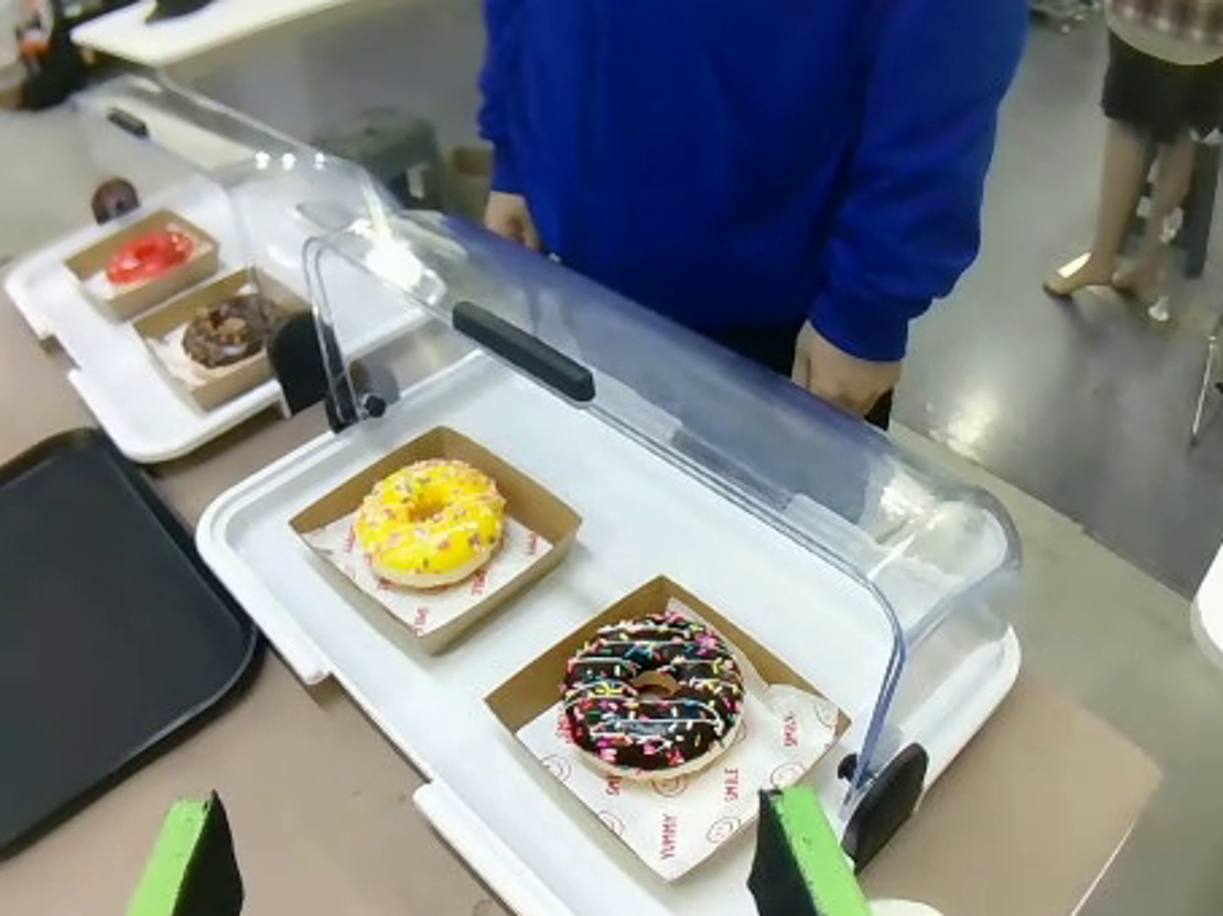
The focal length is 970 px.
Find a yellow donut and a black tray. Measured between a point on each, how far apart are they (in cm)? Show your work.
Yellow donut: pixel (432, 515), depth ≈ 59.9 cm
Black tray: pixel (49, 637), depth ≈ 59.2 cm
Difference in the image plane ≈ 27.7 cm
Depth difference = 59.9 - 59.2 = 0.7 cm
Total distance = √(difference in the image plane² + depth difference²) = √(27.7² + 0.7²) = 27.7 cm
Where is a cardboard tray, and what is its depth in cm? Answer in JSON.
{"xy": [534, 502], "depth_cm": 60.0}
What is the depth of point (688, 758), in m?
0.459
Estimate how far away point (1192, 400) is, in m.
1.907
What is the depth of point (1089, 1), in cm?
368.5
